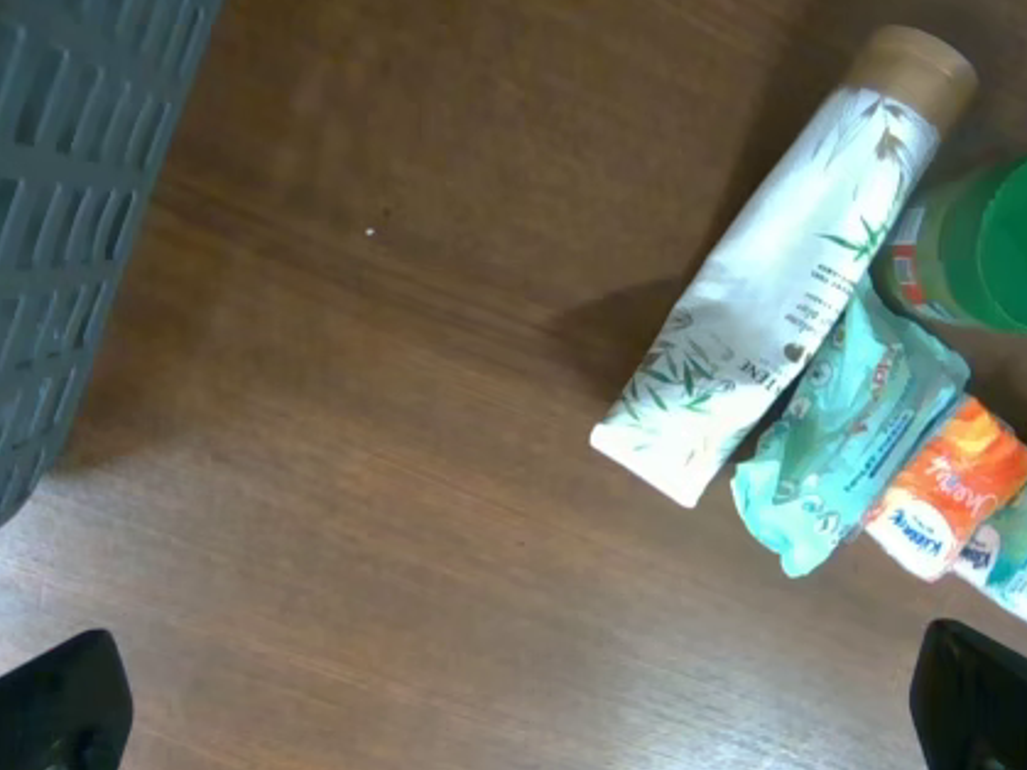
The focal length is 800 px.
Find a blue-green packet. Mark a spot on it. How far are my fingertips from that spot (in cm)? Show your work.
Where the fingertips would meet: at (518, 670), depth ≈ 9.5 cm
Blue-green packet: at (881, 386), depth ≈ 32.9 cm
Ahead = object depth - fingertip depth = 32.9 - 9.5 = 23.4 cm
Right of the fingertips ≈ 14.8 cm
Down from the fingertips ≈ -3.5 cm
Total distance = sqrt(ahead^2 + right^2 + down^2) = sqrt(23.4^2 + 14.8^2 + (-3.5)^2) = 27.9 cm
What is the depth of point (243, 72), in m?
0.341
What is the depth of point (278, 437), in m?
0.366
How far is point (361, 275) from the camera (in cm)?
35.7
